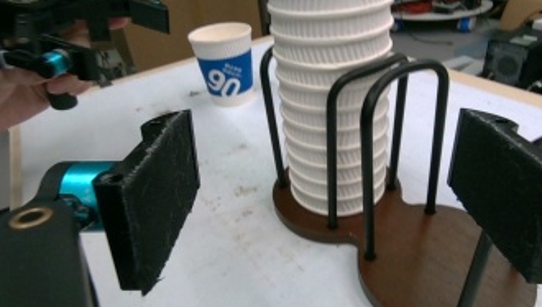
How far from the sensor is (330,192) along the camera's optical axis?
0.790 ft

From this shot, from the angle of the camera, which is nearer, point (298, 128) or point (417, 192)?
point (298, 128)

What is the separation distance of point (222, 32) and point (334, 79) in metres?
0.32

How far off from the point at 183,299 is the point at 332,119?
155mm

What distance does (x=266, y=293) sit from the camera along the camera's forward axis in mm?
237

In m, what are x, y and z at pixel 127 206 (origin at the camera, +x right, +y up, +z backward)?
(-0.027, -0.010, -0.070)

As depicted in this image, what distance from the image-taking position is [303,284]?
23.8cm

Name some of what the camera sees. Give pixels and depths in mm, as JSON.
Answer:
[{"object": "holder", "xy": [431, 274], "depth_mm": 217}, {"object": "single cup", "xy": [227, 66], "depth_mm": 446}]

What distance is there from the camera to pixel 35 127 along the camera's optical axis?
502mm

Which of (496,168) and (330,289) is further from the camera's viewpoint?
(330,289)

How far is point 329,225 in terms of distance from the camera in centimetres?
26.0

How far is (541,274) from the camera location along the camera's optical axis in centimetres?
7.4

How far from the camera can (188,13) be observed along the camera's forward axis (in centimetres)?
190.5

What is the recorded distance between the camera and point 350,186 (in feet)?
0.83

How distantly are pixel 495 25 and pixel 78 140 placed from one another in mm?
3117

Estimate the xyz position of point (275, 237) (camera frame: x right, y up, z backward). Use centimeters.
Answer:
(0.4, -6.5, -27.7)

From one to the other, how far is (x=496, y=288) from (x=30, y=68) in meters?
0.32

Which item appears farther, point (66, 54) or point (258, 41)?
point (258, 41)
